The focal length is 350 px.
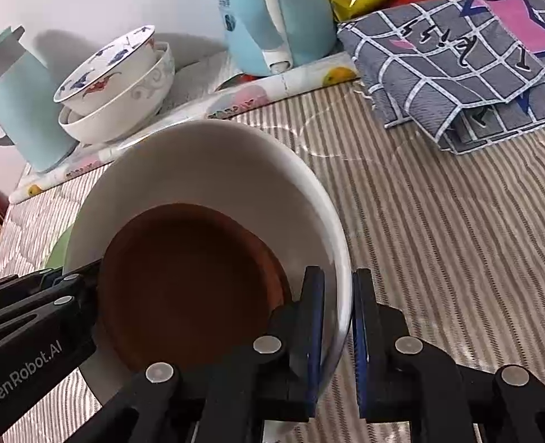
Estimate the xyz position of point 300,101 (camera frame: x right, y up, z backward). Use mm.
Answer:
(30, 137, -381)

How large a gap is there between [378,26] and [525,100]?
0.17 meters

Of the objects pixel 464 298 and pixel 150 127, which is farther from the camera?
pixel 150 127

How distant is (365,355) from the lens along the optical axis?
79 mm

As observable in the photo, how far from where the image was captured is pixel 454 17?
283 millimetres

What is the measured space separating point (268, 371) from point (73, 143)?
577 mm

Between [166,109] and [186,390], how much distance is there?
460 millimetres

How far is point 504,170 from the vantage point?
25.1 cm

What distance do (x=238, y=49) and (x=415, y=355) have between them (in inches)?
16.49

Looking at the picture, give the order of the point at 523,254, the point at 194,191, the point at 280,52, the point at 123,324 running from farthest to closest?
the point at 280,52, the point at 523,254, the point at 194,191, the point at 123,324

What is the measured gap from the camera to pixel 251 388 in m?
0.07

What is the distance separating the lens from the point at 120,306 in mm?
125

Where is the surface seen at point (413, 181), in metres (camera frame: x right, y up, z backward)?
(0.120, 0.033, -0.278)

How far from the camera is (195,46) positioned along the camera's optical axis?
519 millimetres

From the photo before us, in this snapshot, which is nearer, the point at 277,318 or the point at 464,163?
the point at 277,318

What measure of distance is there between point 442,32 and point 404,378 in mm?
353

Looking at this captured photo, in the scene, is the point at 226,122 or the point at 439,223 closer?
the point at 226,122

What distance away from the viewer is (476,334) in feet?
0.65

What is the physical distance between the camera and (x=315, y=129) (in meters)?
0.35

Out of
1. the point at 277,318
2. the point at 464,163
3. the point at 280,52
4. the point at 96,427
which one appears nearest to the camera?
the point at 96,427

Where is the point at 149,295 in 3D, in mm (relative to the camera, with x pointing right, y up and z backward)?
(-49, -29, -128)

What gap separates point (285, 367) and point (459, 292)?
19.1 cm

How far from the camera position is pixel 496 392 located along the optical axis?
5.8 centimetres
